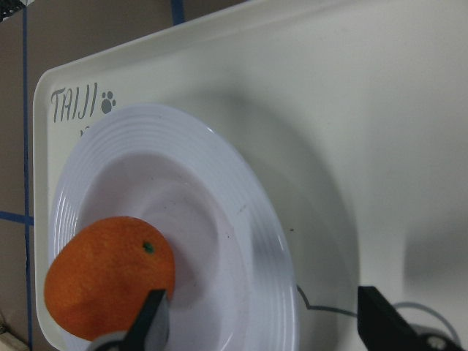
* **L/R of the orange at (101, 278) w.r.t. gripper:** left
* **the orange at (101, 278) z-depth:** 0.190 m
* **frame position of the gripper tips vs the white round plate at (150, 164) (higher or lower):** lower
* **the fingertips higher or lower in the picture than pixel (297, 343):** higher
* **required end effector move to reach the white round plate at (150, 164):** left by 0.068 m, up by 0.060 m, forward by 0.066 m
